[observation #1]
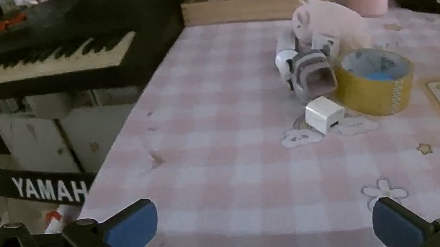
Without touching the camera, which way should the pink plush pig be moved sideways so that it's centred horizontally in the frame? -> left
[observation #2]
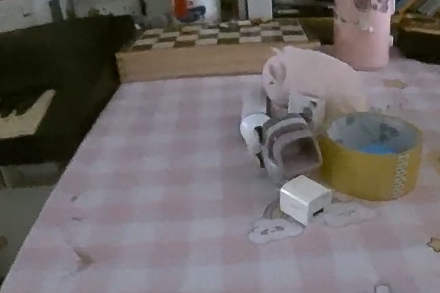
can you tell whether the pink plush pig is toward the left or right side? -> right
